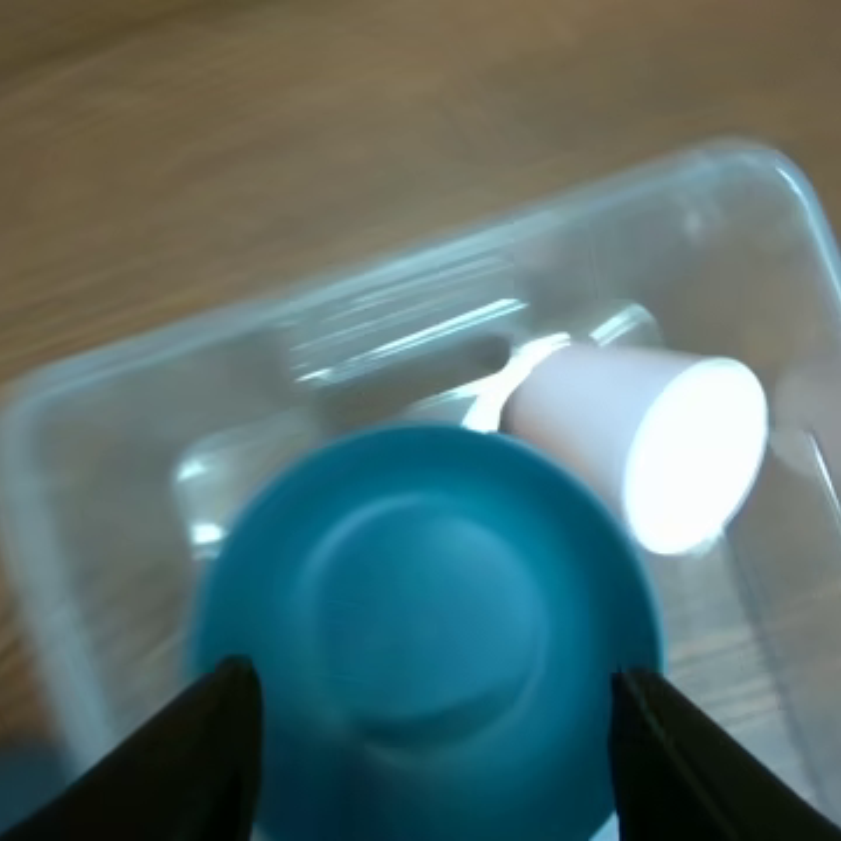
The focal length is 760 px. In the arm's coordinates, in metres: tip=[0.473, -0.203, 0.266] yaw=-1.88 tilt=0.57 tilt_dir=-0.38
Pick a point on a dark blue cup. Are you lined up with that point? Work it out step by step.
Dark blue cup: pixel (426, 592)
Where the gripper would land: (413, 564)
Offset right in the image: about 0.006 m
Offset up in the image: about -0.012 m
Image right, in the arm's axes = (cos(yaw), sin(yaw)) = (cos(-1.88), sin(-1.88)) = (-0.304, -0.953)
Image up, in the arm's axes = (-sin(yaw), cos(yaw)) = (0.953, -0.304)
Move = offset right * image right + offset up * image up = 0.006 * (-0.304, -0.953) + (-0.012) * (0.953, -0.304) = (-0.013, -0.002) m
New position = tip + move = (0.473, -0.203) + (-0.013, -0.002) = (0.460, -0.205) m
Distance to move = sqrt((-0.013)^2 + (-0.002)^2) = 0.013 m
Lined up (within 0.02 m)? 0.013 < 0.02, so yes
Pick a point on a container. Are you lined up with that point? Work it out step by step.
Container: pixel (830, 643)
Where the gripper would land: (413, 564)
Offset right in the image: about 0.205 m
Offset up in the image: about -0.041 m
Image right, in the arm's axes = (cos(yaw), sin(yaw)) = (cos(-1.88), sin(-1.88)) = (-0.304, -0.953)
Image up, in the arm's axes = (-sin(yaw), cos(yaw)) = (0.953, -0.304)
Move = offset right * image right + offset up * image up = 0.205 * (-0.304, -0.953) + (-0.041) * (0.953, -0.304) = (-0.101, -0.183) m
New position = tip + move = (0.473, -0.203) + (-0.101, -0.183) = (0.372, -0.386) m
Distance to move = sqrt((-0.101)^2 + (-0.183)^2) = 0.209 m
Lined up (within 0.02 m)? 0.209 >= 0.02, so no
